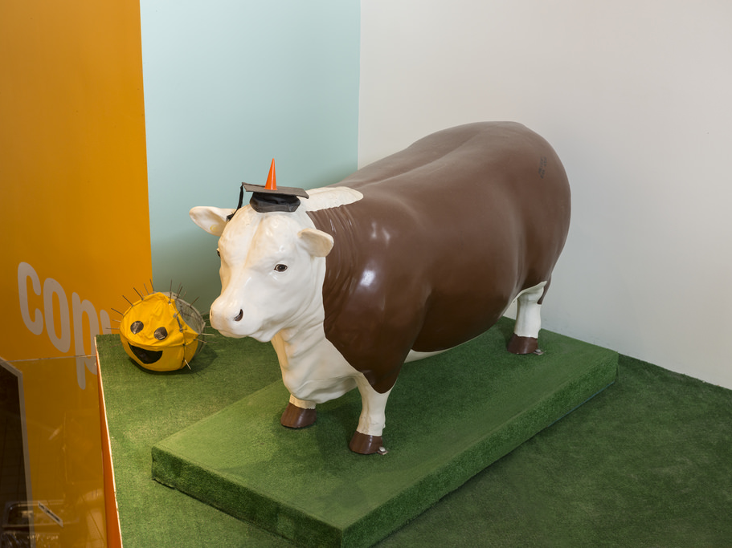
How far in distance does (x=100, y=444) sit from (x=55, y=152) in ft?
5.30

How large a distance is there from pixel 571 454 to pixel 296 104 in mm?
1900

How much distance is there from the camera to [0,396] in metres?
2.54

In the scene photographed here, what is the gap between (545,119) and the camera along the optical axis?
2838mm

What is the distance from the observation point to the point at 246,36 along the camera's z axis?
9.42ft

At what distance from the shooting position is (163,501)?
6.22 ft

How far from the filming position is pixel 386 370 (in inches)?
71.4

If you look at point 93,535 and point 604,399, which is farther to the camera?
point 604,399

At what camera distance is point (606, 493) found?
6.66 feet

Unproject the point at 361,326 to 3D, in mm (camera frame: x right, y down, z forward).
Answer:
(-10, 127, 1705)

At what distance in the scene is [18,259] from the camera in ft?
13.0

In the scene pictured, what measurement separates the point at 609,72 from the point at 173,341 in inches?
73.7

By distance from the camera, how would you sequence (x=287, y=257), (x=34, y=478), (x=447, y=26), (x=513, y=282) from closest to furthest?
(x=287, y=257) → (x=513, y=282) → (x=34, y=478) → (x=447, y=26)

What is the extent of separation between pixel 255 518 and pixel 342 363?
46 centimetres

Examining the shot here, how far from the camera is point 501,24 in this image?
9.38 ft

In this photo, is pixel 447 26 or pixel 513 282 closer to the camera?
pixel 513 282

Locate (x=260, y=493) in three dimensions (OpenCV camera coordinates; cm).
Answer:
(-26, 55, 176)

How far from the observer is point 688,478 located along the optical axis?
6.93 ft

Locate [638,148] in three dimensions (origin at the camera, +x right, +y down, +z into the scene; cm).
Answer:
(101, -47, 263)

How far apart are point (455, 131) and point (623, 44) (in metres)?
0.74

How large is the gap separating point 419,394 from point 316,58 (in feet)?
5.52

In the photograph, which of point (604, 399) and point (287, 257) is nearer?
point (287, 257)

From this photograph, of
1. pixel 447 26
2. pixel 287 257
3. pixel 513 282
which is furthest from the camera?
pixel 447 26
